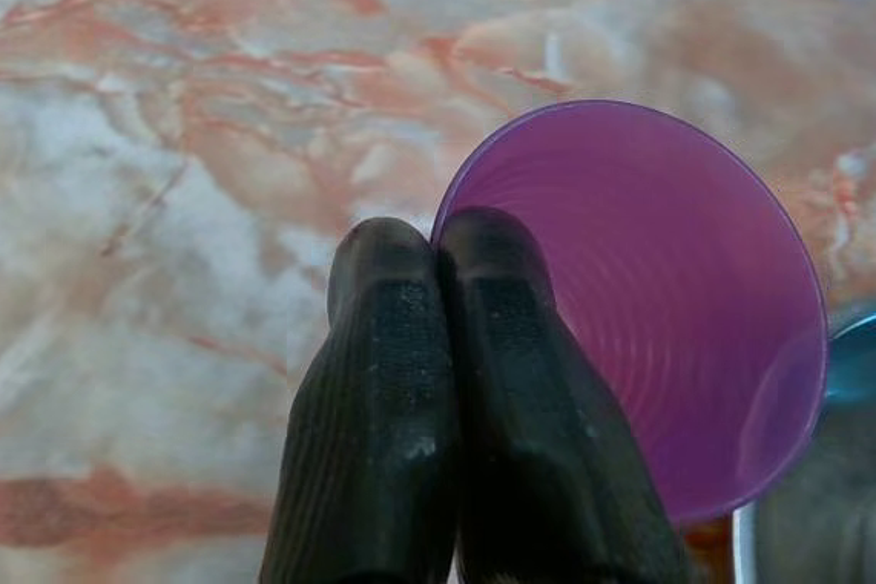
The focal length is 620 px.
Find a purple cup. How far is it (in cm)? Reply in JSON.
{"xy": [689, 301], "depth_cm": 13.4}
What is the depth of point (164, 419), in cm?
17.3
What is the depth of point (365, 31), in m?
0.272
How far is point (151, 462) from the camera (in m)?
0.167
